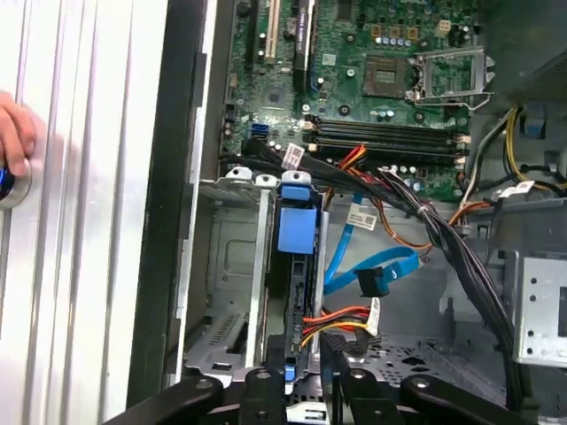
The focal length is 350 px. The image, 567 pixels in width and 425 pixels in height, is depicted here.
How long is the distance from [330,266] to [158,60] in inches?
11.33

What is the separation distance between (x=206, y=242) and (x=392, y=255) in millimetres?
178

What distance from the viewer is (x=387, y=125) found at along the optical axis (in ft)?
1.132

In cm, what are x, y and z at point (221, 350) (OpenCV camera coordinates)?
(-4.2, 9.5, 25.0)

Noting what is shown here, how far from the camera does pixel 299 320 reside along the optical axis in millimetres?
209

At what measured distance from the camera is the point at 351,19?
35.9 cm

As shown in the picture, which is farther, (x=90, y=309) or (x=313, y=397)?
(x=90, y=309)

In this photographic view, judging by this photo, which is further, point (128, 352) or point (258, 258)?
point (128, 352)

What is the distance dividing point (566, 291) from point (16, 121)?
1.596 feet

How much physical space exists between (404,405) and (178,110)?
17.5cm

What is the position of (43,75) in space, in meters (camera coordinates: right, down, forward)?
(-0.260, -0.154, 0.380)

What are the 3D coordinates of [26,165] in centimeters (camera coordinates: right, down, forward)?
(-26.8, -5.4, 36.5)

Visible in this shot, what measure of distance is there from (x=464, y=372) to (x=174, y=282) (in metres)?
0.244

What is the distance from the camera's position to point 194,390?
0.333ft

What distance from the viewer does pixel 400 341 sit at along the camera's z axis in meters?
0.355

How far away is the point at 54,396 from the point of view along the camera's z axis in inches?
14.46

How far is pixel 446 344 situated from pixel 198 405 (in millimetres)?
327

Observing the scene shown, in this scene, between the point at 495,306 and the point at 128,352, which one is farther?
the point at 128,352

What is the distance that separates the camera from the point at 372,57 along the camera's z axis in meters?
0.355

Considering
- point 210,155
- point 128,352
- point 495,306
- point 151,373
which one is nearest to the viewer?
point 151,373

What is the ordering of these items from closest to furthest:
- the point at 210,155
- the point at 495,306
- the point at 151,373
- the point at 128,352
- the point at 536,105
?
the point at 151,373, the point at 495,306, the point at 210,155, the point at 536,105, the point at 128,352

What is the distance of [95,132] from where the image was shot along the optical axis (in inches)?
14.84

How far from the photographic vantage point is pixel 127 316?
0.369m
